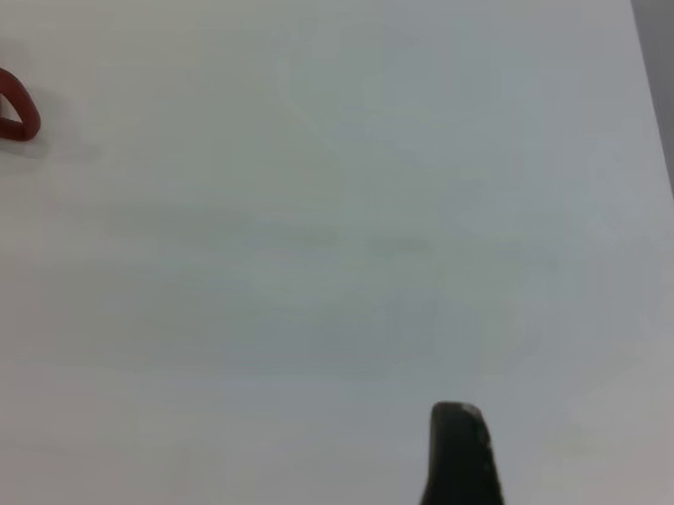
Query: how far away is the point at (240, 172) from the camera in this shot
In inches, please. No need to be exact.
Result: Maybe 22 inches.
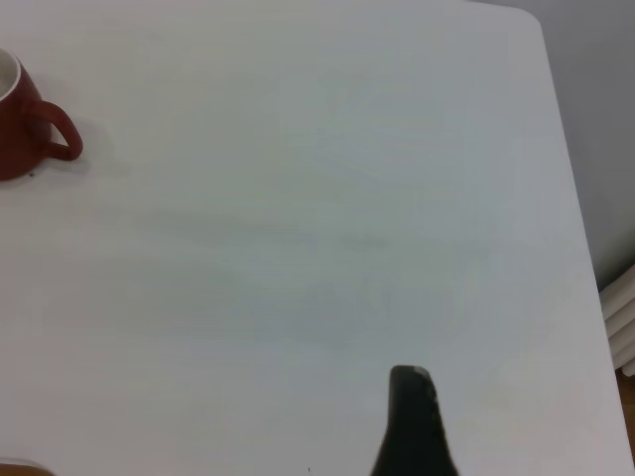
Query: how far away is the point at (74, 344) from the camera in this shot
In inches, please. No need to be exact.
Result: Maybe 18 inches.
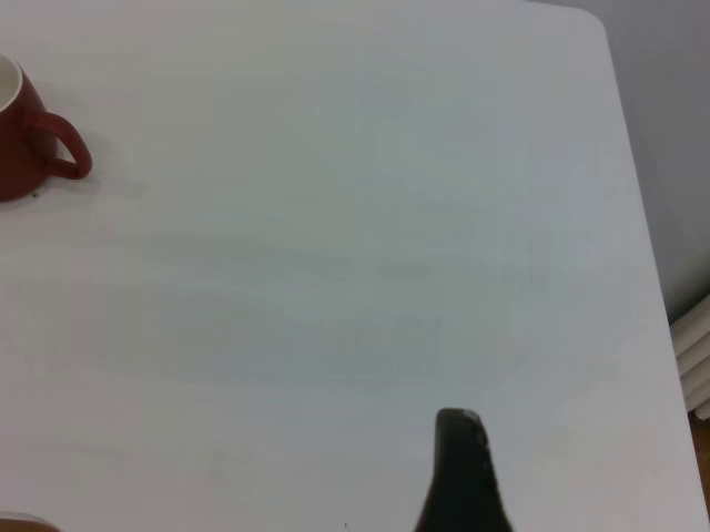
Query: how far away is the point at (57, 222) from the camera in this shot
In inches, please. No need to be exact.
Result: Maybe 21 inches.
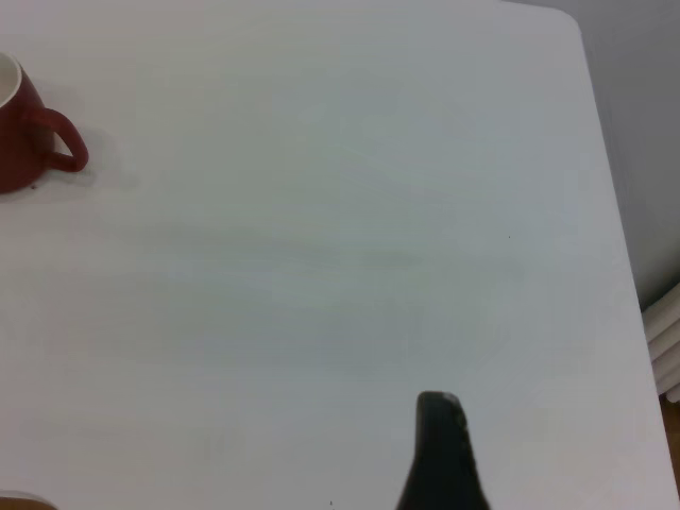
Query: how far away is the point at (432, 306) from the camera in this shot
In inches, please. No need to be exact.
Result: Maybe 21 inches.
